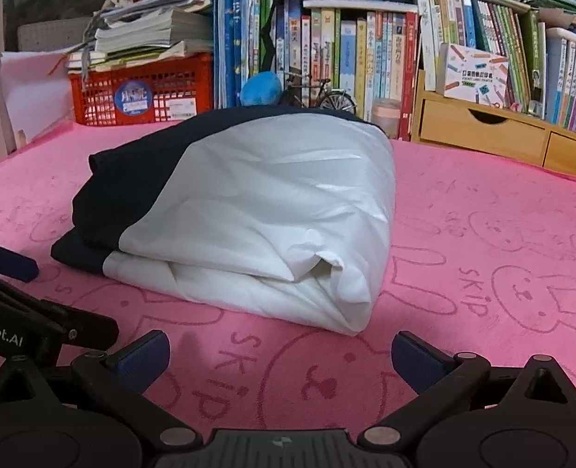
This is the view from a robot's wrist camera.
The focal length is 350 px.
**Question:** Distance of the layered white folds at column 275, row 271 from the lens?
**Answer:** 176 millimetres

